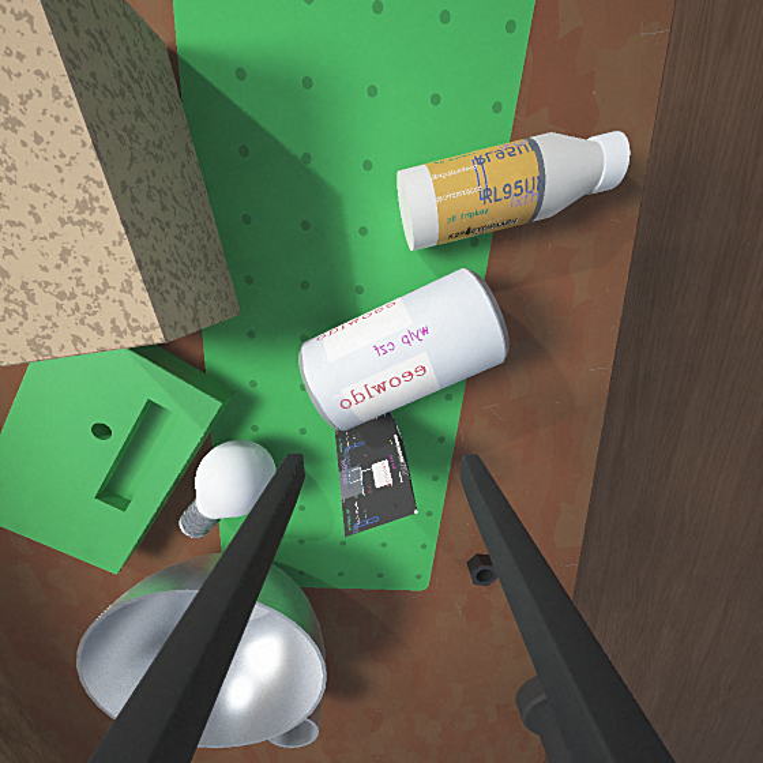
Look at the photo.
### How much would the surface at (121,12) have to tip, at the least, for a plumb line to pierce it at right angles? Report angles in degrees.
90 deg.

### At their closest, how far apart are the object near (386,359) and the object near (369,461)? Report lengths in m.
0.017 m.

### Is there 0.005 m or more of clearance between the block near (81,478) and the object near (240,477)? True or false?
True.

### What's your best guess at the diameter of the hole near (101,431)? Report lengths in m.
0.014 m.

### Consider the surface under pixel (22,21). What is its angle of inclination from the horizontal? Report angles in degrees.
0 deg.

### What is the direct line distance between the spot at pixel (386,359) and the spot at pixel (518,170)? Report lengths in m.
0.124 m.

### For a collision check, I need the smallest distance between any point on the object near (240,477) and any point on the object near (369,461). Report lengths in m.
0.051 m.

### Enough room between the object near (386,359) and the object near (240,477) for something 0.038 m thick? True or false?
True.

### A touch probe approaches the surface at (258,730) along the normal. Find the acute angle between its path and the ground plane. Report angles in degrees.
11 deg.

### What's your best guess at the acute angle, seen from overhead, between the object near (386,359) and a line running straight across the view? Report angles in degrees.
25 deg.

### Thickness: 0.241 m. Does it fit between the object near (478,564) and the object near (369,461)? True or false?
False.

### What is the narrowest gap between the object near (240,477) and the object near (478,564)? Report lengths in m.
0.206 m.

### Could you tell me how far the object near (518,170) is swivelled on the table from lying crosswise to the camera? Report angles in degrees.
13 deg.

